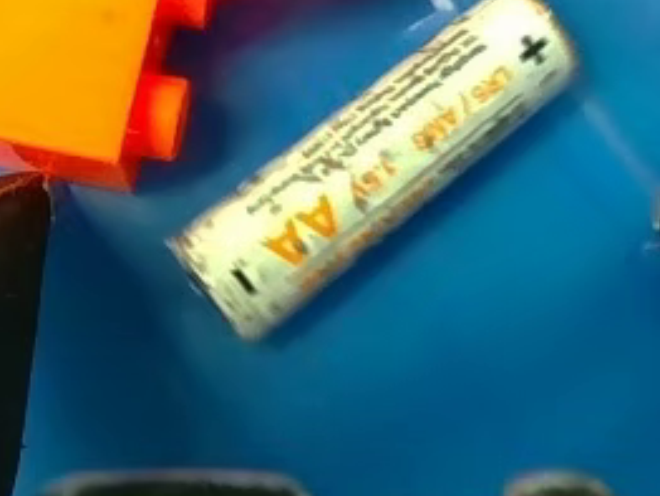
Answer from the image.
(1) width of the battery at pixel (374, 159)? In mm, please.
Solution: 13 millimetres or so.
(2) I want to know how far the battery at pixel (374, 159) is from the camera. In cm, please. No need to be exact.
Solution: It's roughly 10 centimetres from the lens.
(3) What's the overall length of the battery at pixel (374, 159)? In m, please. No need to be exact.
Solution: Looks like 0.05 metres.
